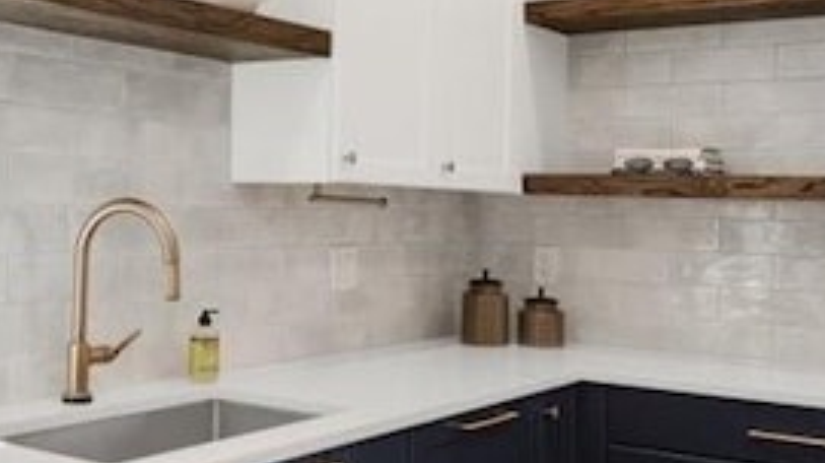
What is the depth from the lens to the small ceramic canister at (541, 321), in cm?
370.4
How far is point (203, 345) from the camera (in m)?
2.853
